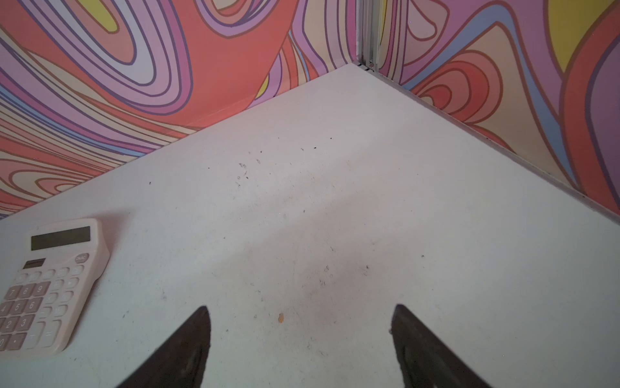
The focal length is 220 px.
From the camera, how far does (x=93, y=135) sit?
421mm

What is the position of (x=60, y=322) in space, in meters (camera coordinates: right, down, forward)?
(-0.262, 0.133, 0.239)

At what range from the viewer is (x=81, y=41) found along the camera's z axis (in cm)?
33.9

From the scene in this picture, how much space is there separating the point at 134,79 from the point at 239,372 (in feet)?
1.523

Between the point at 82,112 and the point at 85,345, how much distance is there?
0.369 m

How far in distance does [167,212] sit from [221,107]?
0.825 feet

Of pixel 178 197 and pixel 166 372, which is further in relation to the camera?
pixel 178 197

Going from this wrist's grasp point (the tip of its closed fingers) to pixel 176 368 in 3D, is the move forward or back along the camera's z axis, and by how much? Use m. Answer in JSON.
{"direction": "back", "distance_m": 0.026}

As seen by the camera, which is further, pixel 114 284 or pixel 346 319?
pixel 114 284

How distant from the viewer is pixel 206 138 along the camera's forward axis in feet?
1.396

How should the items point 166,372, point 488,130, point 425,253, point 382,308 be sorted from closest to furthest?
point 166,372 < point 382,308 < point 425,253 < point 488,130

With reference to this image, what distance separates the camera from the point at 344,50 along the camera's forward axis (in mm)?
498

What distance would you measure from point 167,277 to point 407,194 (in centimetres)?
30.5

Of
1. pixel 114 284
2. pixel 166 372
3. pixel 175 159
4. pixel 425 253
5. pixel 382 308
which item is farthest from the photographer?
pixel 175 159

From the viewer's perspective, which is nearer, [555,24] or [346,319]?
[346,319]

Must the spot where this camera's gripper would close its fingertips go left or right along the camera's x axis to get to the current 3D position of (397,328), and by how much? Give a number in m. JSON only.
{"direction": "right", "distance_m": 0.042}

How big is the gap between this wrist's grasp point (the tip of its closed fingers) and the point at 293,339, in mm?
129

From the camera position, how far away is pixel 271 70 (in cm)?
46.4

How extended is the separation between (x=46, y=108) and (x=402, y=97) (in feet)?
2.008

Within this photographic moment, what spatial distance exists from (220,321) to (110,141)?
0.429 meters

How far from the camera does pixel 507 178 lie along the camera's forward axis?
0.247 meters

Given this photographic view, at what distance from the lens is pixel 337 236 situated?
0.249 meters

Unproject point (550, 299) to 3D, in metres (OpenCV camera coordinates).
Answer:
(0.208, 0.081, 0.178)

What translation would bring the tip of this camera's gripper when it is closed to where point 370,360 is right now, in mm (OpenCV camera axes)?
(61, 79, 85)

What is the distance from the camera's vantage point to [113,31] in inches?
13.61

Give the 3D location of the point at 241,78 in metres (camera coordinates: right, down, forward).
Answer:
(-0.118, -0.224, 0.453)

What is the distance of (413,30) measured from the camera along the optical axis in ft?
1.271
